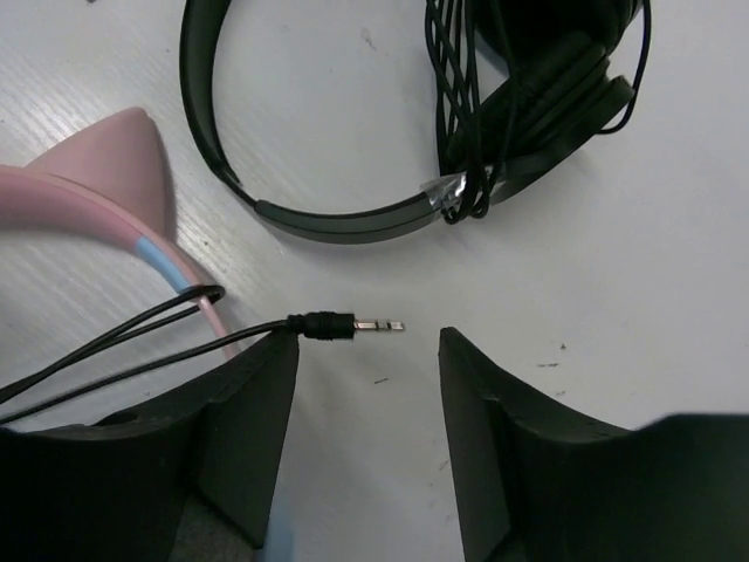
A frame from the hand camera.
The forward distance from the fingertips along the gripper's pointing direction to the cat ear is 6 cm.
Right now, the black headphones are 8 cm from the gripper tips.
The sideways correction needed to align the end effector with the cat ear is 10 cm left.
